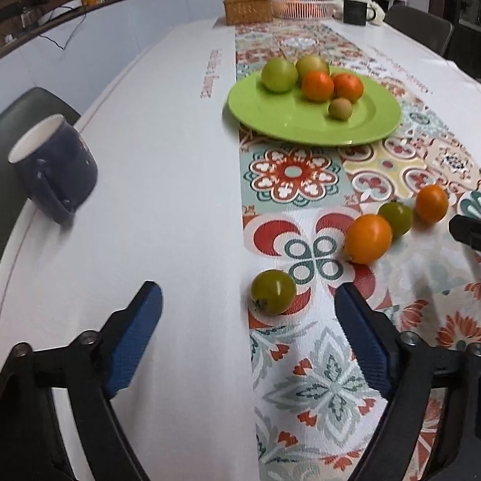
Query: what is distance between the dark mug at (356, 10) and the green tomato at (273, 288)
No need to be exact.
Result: About 933 millimeters.
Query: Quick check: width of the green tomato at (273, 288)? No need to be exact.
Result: About 26 millimeters.
